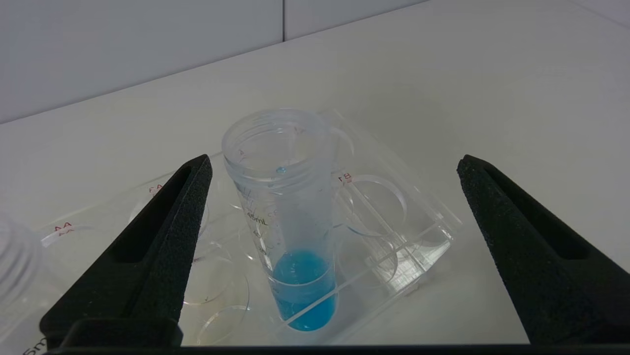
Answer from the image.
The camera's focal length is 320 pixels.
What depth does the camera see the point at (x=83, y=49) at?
26.2 cm
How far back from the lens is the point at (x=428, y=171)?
24.3 cm
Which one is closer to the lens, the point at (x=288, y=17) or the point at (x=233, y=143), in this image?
the point at (x=233, y=143)
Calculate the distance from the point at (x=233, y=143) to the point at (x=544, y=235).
20.7 cm
